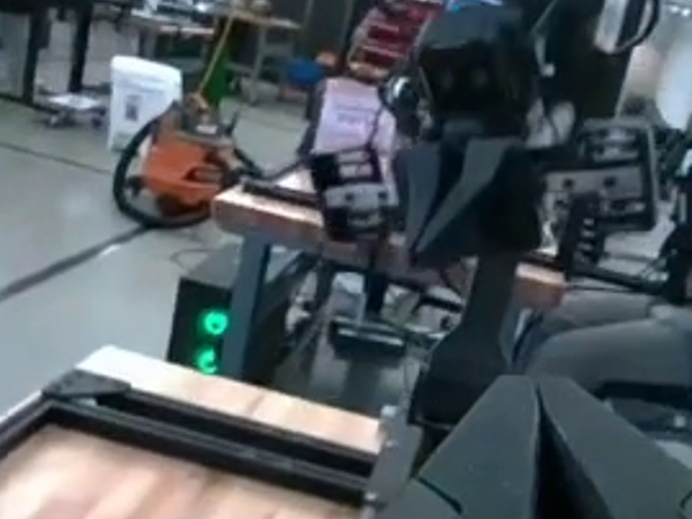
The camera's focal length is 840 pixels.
What is the distance between the camera and point column 73, row 458?
Answer:
roughly 0.77 m
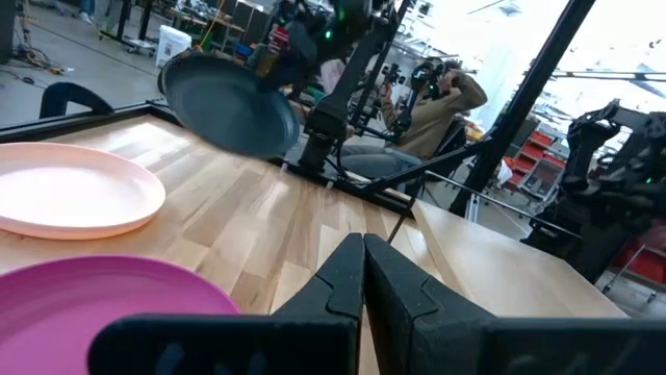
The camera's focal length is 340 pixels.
What is the distance between the camera and point column 297, row 48?
Answer:
roughly 0.48 m
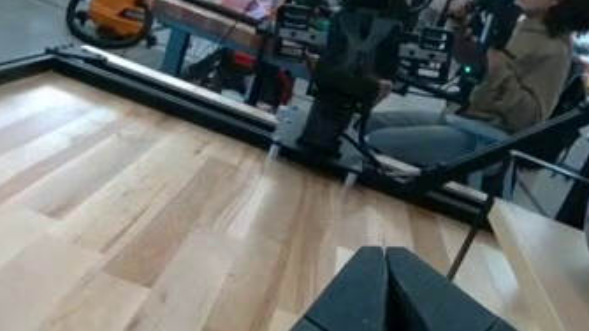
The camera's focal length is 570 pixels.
What is the distance between the camera and point column 238, row 173?
Answer:
roughly 0.67 m
